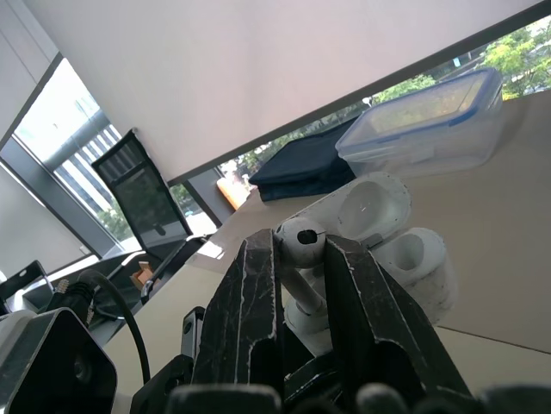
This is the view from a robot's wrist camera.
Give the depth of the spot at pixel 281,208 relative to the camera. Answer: 66 cm
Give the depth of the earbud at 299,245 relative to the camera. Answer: 10 cm
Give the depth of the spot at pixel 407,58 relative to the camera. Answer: 72 cm
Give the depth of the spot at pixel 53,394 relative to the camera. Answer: 10 cm
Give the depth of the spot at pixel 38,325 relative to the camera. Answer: 11 cm
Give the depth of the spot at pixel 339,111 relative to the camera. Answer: 88 cm
